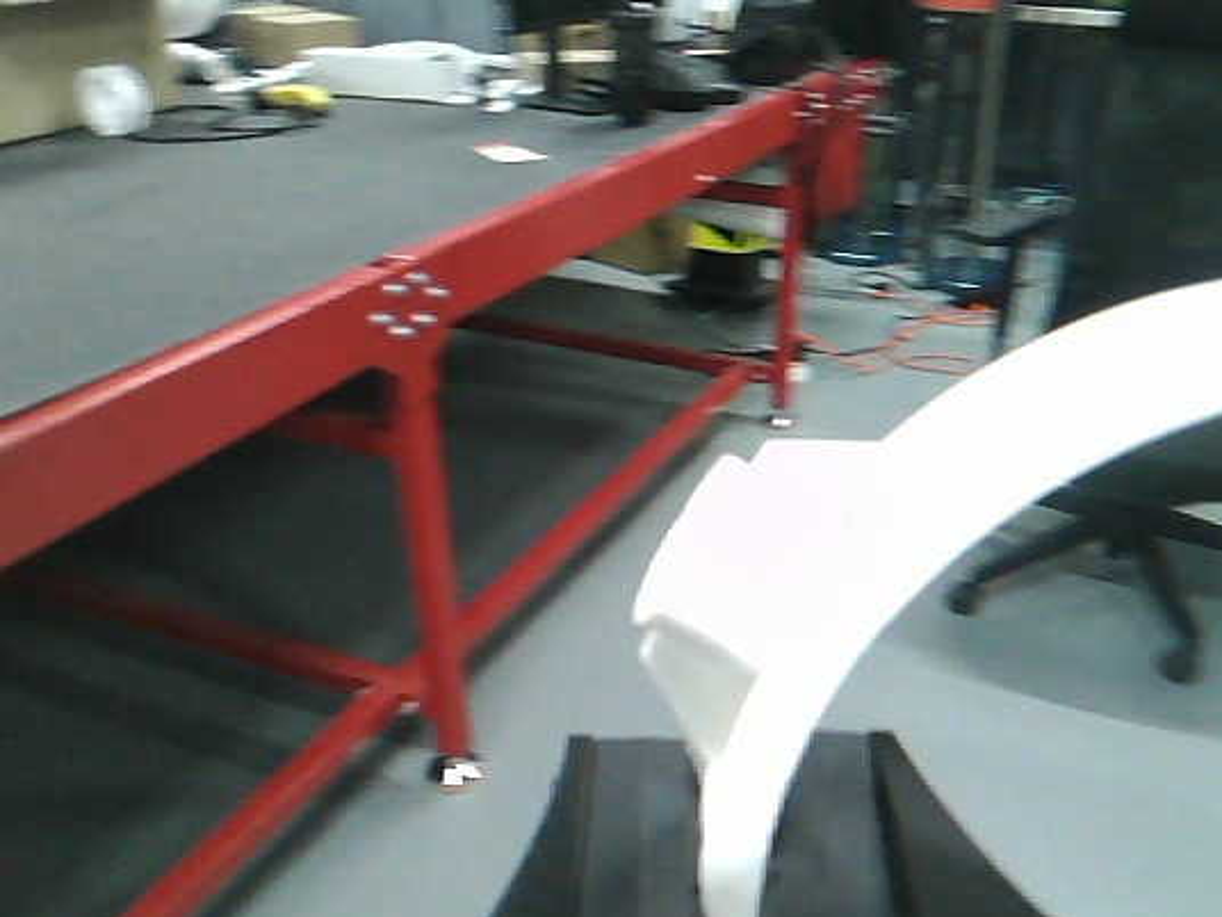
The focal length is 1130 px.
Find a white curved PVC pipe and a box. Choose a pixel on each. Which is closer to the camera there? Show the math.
White curved PVC pipe: pixel (799, 548), depth: about 10.8 cm
Box: pixel (270, 33), depth: about 239.9 cm
Compare the depths: 10.8 < 239.9
Answer: white curved PVC pipe
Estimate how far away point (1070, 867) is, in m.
1.535
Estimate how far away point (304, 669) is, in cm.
180.3
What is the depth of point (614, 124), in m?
2.027
